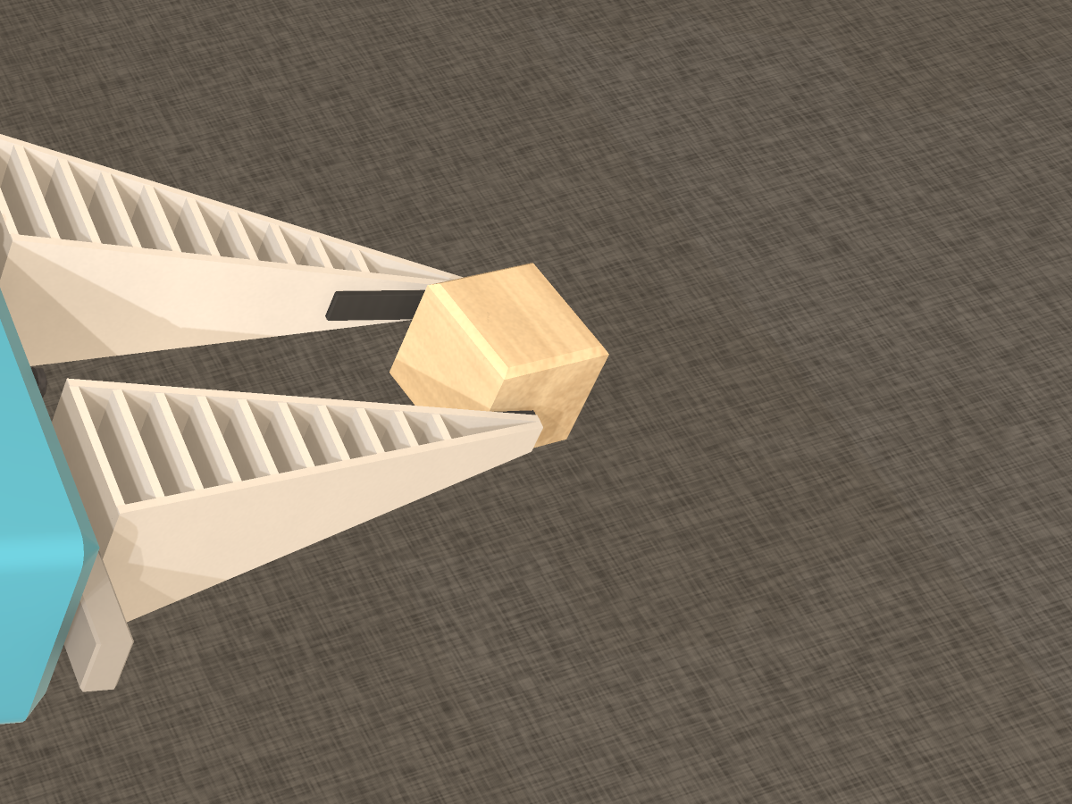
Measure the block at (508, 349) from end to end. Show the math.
Physical size ≈ 3.4 cm
Edge pixels: (417, 309), (592, 386)
Apparent size = sqrt((592 - 417)^2 + (386 - 309)^2) = 191 px
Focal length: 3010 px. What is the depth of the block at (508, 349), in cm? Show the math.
Depth = focal length * physical size / apparent size = 3010 * 3.4 / 191 = 53.6 cm
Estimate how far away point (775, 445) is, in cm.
161.8
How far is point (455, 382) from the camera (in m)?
0.525
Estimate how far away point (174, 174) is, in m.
1.813
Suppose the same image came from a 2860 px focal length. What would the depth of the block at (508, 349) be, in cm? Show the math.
Depth = focal length * physical size / apparent size = 2860 * 3.4 / 191 = 50.9 cm
